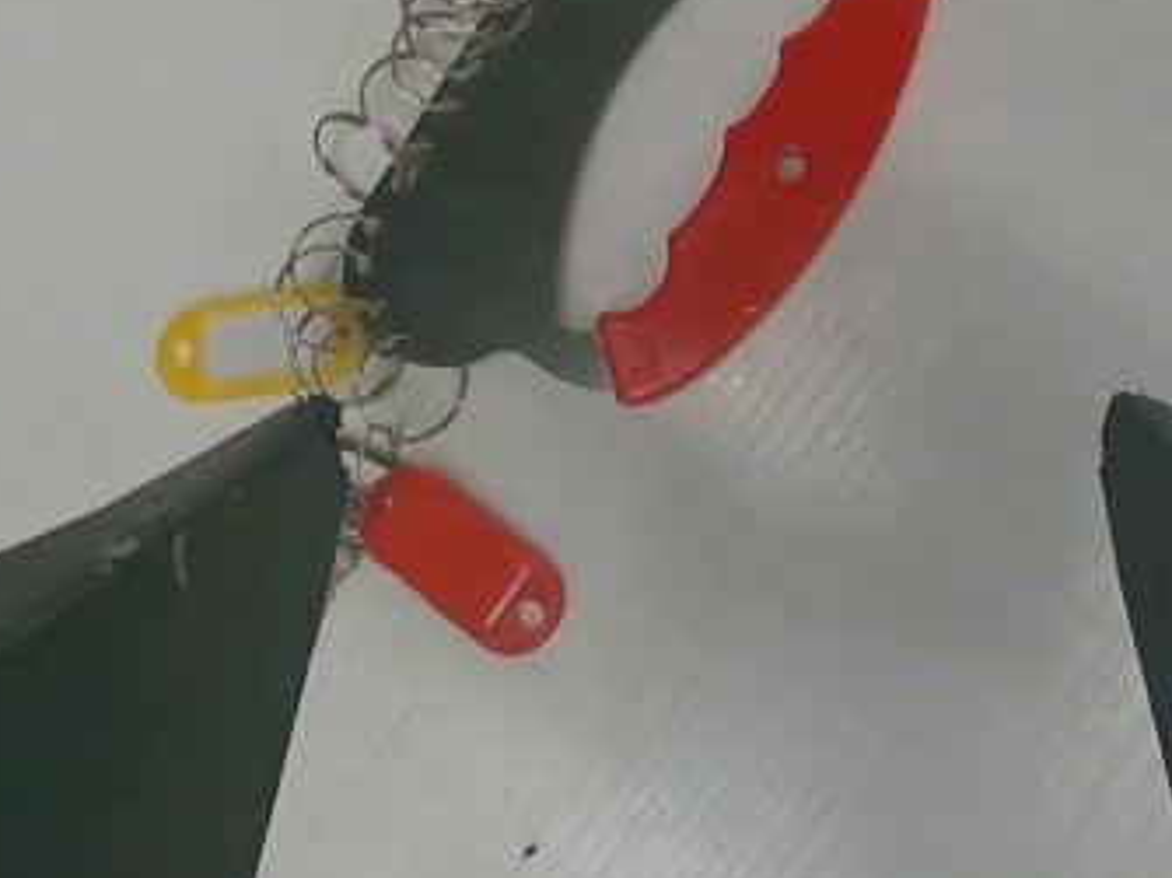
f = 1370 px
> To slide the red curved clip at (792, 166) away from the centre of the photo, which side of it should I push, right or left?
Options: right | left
left
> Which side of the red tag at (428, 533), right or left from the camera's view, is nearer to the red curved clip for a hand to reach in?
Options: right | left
right
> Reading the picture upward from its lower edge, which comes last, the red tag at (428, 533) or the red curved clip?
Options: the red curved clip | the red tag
the red curved clip
